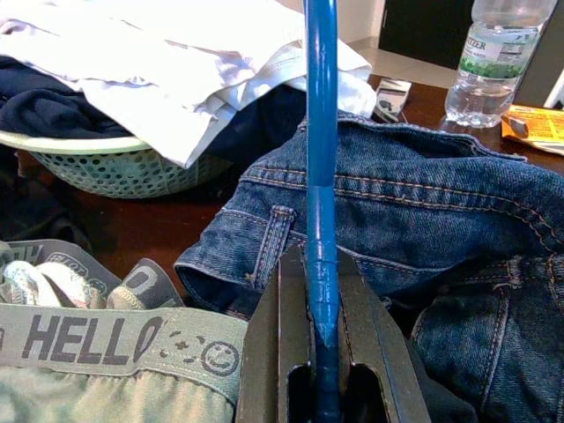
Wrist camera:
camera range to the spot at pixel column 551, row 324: 6.0 inches.
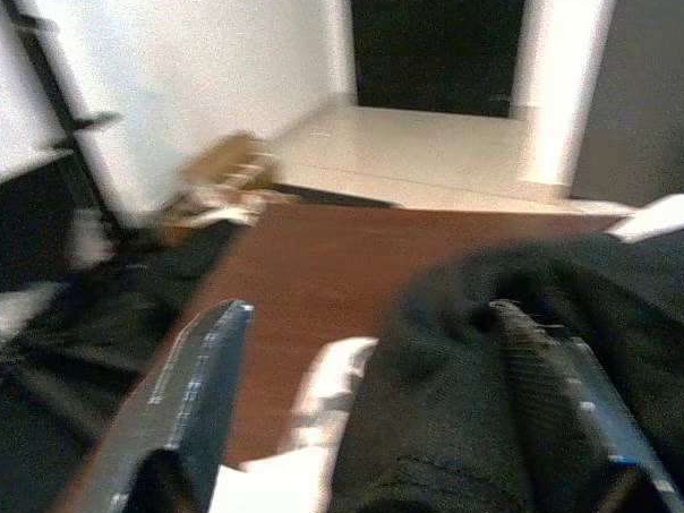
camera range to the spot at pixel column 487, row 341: 4.3 inches.
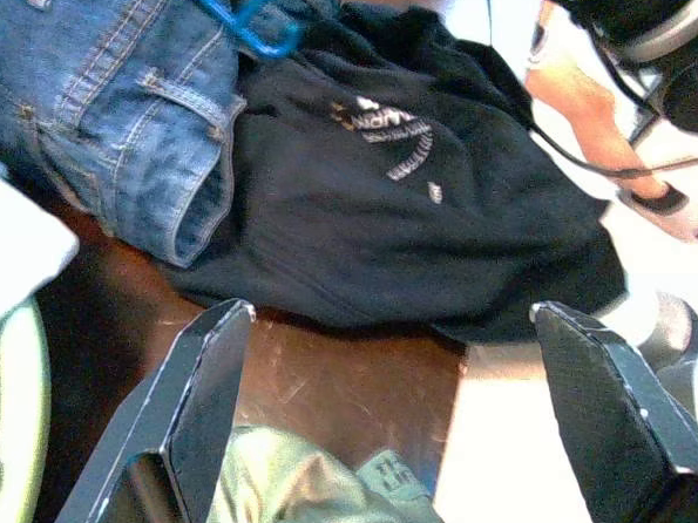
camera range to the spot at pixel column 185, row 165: 8.5 inches.
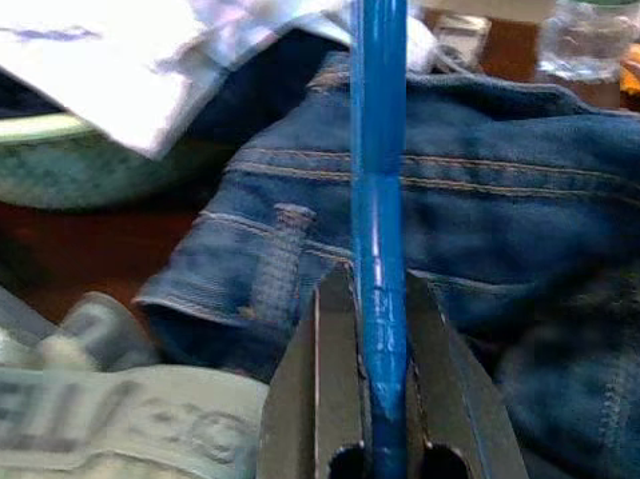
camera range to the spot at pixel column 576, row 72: 18.6 inches.
